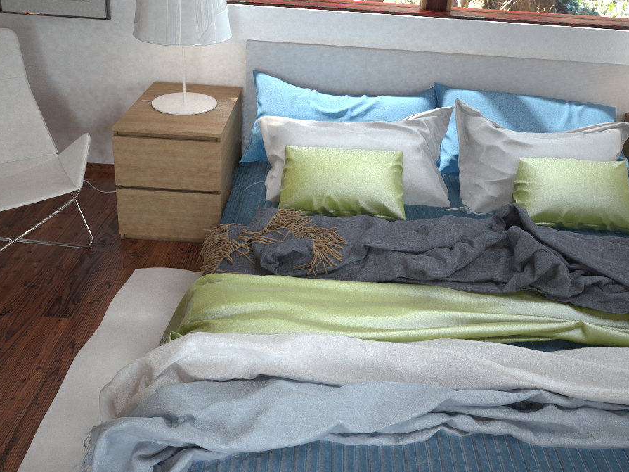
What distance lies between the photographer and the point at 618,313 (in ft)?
5.72

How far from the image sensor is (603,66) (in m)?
2.77

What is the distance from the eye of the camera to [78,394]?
191 cm

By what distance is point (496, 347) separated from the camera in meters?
1.64

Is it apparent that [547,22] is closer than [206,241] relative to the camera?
No

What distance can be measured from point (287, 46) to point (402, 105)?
608 millimetres

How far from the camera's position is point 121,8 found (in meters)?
2.74

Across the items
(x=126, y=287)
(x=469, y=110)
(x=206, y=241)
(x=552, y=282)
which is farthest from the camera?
(x=469, y=110)

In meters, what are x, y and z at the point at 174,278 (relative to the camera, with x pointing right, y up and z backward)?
(-0.53, -0.16, -2.41)

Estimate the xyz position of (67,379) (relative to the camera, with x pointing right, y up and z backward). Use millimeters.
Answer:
(-741, -422, -1957)

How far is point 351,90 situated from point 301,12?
0.44m

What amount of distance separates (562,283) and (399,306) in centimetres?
47

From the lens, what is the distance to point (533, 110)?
272 cm

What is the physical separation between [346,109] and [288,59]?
1.36ft

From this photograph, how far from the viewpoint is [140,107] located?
258cm

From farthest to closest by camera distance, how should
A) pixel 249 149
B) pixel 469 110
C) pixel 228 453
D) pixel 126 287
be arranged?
pixel 249 149 → pixel 469 110 → pixel 126 287 → pixel 228 453

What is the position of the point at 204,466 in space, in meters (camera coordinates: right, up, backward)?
(-0.23, -0.47, -1.39)

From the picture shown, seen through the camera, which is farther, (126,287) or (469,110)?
(469,110)

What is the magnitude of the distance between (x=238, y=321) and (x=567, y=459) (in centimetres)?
82

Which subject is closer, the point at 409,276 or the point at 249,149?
the point at 409,276

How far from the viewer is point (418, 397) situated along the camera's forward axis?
4.94 ft

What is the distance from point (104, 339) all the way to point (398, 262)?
1004 mm

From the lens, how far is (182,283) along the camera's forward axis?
2387mm
